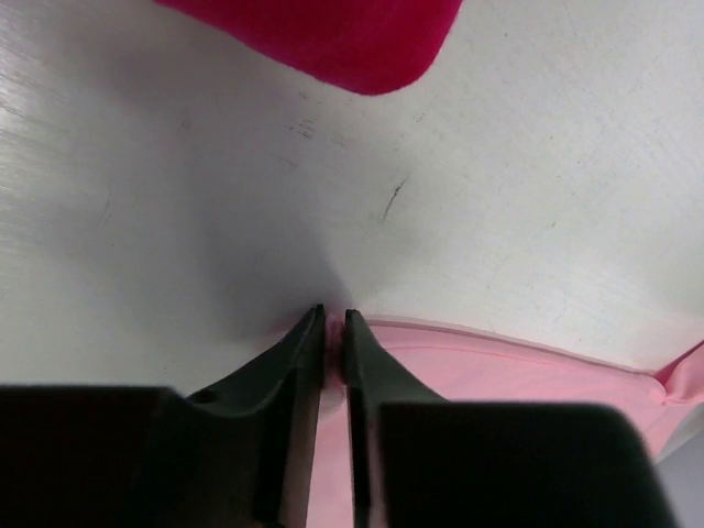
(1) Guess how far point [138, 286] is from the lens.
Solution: Roughly 115 millimeters.
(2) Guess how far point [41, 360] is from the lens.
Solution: Roughly 118 millimeters.
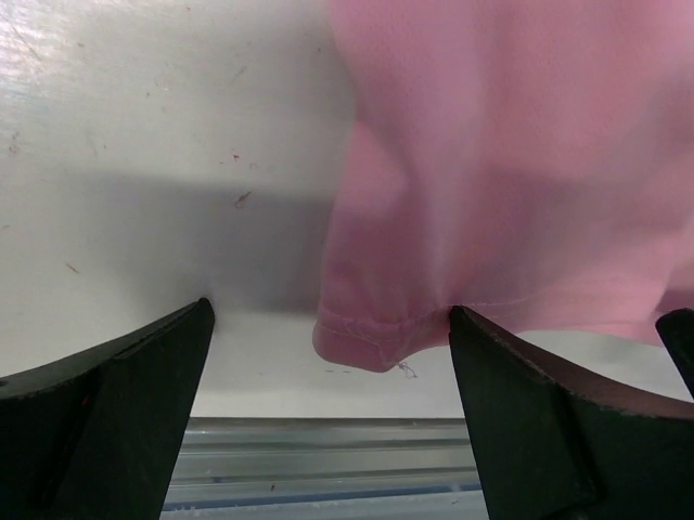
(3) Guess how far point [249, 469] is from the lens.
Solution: Roughly 214 millimeters.
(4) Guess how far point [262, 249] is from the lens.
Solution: Roughly 141 millimeters.
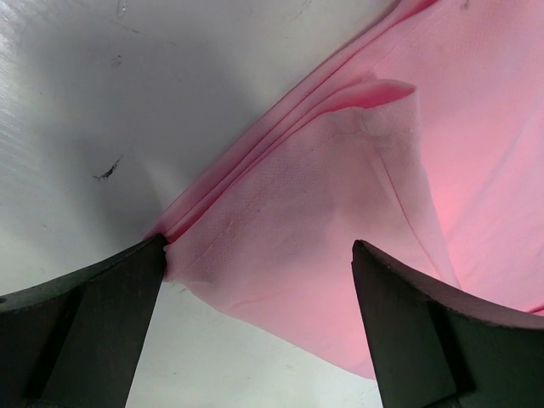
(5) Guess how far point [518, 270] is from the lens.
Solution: Roughly 300 millimeters.
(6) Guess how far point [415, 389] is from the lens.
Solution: Roughly 84 millimeters.
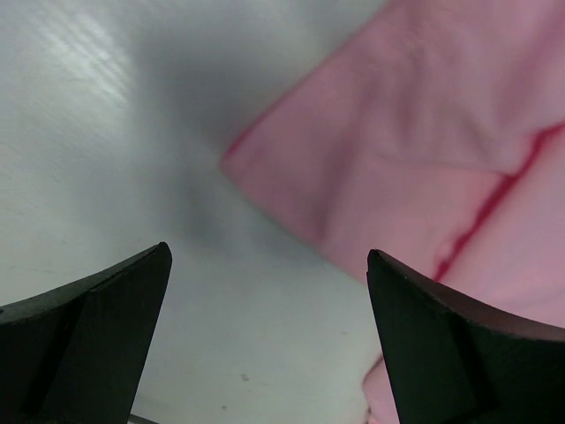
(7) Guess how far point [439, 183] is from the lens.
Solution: Roughly 200 millimeters.
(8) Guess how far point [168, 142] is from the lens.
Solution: Roughly 163 millimeters.
